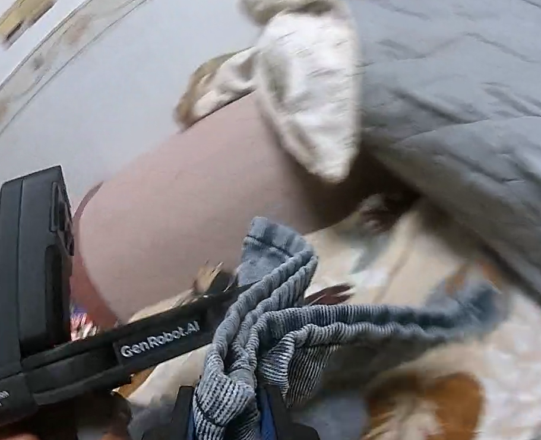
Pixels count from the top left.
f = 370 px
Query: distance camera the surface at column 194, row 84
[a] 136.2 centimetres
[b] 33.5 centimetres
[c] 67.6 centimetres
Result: c
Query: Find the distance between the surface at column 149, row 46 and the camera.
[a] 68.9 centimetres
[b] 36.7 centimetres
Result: a
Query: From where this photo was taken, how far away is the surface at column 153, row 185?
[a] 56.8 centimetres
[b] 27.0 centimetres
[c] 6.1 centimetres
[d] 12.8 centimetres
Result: a
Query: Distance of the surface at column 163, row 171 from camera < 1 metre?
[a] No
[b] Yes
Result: b
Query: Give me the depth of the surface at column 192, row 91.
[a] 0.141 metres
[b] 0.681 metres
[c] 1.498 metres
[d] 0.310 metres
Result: b
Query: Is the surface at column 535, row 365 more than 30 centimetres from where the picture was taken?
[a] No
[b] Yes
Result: a
